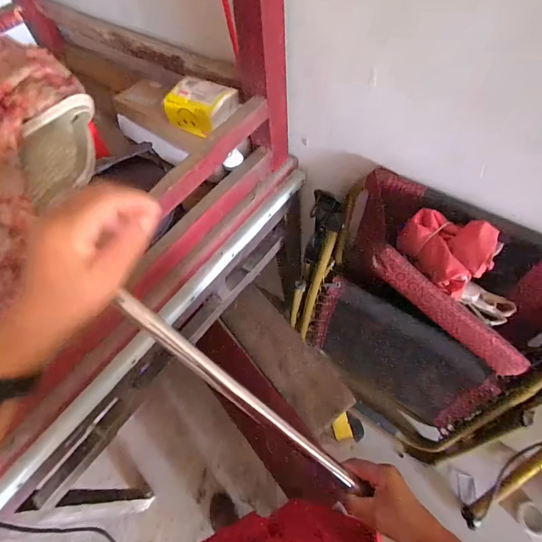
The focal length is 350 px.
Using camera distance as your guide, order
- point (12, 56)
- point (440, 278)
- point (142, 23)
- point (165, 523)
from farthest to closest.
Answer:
1. point (165, 523)
2. point (142, 23)
3. point (440, 278)
4. point (12, 56)

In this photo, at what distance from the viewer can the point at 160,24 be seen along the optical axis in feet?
2.943

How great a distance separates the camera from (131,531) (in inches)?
46.44

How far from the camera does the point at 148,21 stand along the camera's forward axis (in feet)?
2.970

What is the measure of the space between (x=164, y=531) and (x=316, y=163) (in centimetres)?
128.9

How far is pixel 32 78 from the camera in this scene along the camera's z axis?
33.6 centimetres

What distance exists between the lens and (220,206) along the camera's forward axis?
0.705 m

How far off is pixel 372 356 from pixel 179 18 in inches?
42.06

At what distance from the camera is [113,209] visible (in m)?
0.255

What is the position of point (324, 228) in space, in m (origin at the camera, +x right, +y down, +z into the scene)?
(0.127, -0.101, 0.837)

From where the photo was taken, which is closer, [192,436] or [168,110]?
[168,110]

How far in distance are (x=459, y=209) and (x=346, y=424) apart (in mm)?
940

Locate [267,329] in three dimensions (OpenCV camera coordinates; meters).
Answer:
(-0.011, 0.183, 1.101)

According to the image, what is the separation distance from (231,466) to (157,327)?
1113 mm

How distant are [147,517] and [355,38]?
151.8 cm

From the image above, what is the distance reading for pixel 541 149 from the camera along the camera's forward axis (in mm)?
521

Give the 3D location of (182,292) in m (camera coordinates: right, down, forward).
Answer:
(-0.176, 0.043, 0.692)

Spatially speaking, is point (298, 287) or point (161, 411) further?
point (161, 411)

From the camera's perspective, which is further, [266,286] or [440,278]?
[266,286]

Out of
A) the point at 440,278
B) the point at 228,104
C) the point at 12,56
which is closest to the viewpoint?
the point at 12,56

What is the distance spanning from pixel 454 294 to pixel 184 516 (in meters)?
1.180

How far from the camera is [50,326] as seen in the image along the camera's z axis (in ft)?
0.823

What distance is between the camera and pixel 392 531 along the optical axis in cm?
40.2
